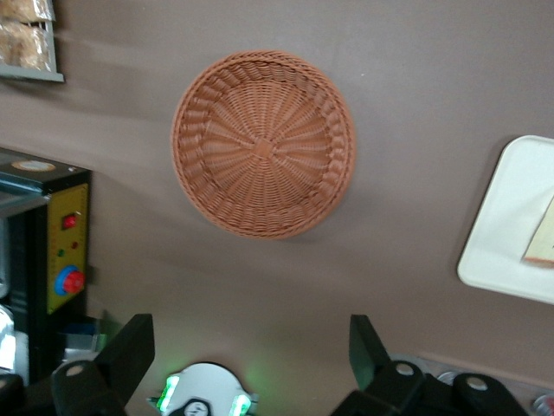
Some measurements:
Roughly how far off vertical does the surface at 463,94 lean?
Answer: 90 degrees.
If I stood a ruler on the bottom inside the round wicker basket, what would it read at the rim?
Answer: 0.044m.
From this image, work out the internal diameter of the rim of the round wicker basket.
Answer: 0.274m.
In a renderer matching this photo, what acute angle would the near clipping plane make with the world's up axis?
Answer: 72 degrees.
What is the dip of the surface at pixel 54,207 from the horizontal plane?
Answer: 89 degrees.
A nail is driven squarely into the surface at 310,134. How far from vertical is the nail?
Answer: 1 degree.
